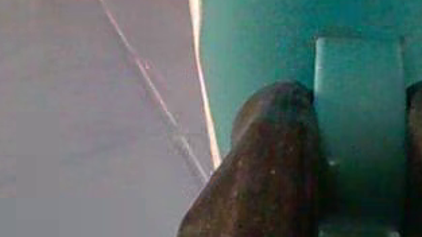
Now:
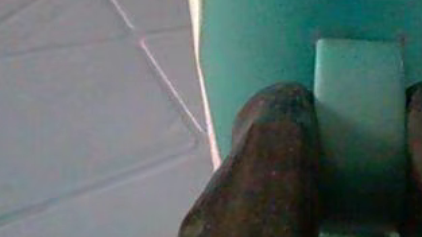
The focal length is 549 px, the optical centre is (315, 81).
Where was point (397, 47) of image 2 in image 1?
moved
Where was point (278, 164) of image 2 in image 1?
on the gripper
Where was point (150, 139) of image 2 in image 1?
out of view
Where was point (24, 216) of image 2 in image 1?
out of view
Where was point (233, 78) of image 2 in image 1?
moved
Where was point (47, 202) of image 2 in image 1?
out of view
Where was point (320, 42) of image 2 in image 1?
moved
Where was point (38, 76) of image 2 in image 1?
out of view
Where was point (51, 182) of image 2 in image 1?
out of view
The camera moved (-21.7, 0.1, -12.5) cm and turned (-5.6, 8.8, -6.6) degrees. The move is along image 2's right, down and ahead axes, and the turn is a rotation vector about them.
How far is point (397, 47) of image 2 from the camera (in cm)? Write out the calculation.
Same point in image 1: it moved, so can't triangulate
Depth ≈ 9.6 cm
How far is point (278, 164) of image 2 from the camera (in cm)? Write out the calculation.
Same point in image 1: it moves with the camera, so can't triangulate
Depth ≈ 6.9 cm
